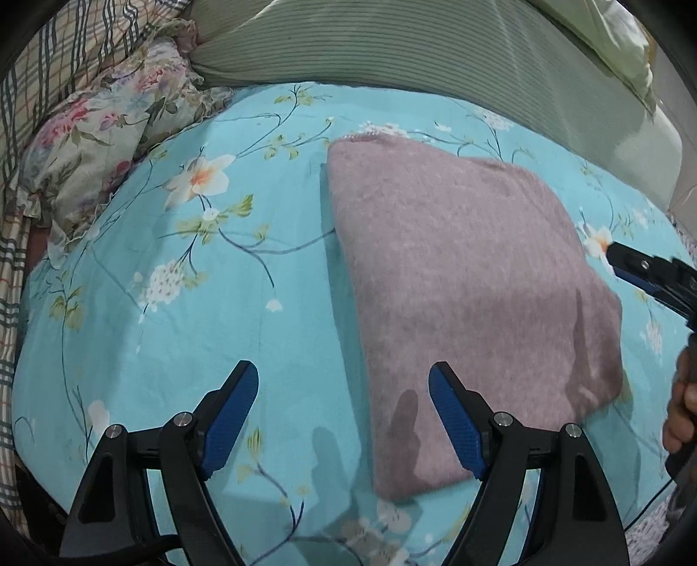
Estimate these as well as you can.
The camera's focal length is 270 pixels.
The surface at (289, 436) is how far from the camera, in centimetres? 14.8 cm
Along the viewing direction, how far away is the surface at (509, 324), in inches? 6.0 in
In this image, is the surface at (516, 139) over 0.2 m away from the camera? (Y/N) Y
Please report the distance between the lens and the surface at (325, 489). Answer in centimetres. 13.1 cm
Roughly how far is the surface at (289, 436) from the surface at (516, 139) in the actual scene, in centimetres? 53.8 cm
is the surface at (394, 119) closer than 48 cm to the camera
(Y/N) Y
